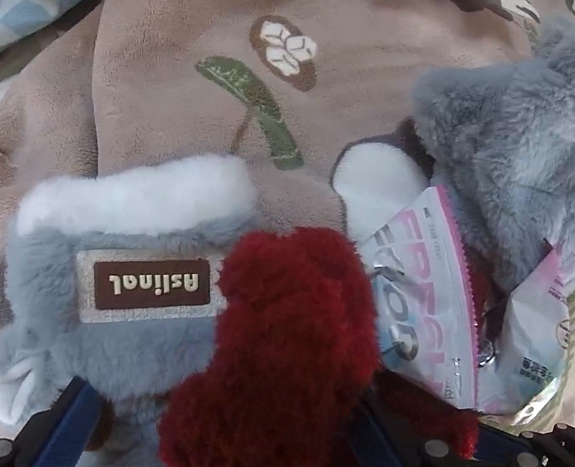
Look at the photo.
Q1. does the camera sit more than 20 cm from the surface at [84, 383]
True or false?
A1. false

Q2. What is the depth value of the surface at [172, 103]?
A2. roughly 18.3 cm

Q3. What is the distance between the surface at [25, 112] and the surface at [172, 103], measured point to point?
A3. roughly 9.8 cm

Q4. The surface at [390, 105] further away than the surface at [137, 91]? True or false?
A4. true

